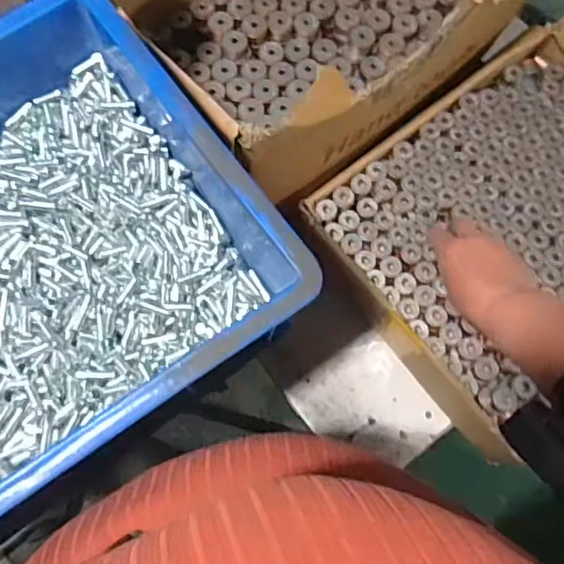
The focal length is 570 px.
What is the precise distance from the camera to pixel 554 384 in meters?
0.439

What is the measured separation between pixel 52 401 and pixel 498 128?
0.562 meters

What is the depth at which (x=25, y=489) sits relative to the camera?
1.031 feet

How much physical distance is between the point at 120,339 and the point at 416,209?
1.237 ft

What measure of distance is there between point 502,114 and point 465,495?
53.3 centimetres

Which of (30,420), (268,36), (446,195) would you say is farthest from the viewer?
(268,36)

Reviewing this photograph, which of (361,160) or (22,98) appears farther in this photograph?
(361,160)

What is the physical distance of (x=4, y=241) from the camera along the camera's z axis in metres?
0.448

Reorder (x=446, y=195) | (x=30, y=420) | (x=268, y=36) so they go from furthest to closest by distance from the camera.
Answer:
(x=268, y=36), (x=446, y=195), (x=30, y=420)

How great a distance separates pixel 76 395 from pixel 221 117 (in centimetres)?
24.4

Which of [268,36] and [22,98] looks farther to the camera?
[268,36]

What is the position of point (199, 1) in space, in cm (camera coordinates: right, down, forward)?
(-11.5, -39.2, 74.8)

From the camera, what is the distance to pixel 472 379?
2.014 feet

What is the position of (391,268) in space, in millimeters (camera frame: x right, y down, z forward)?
(121, -18, 645)

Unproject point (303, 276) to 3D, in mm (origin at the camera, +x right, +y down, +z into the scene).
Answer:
(12, -5, 353)

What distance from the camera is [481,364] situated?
0.619 metres

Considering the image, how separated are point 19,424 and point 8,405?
0.056 feet

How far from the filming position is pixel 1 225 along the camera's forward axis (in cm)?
44.9

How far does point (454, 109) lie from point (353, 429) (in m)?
0.394

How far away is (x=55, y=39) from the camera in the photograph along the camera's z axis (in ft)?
1.378

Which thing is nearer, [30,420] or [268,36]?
[30,420]

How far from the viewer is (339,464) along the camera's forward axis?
351 mm

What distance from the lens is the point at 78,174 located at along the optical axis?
459 millimetres
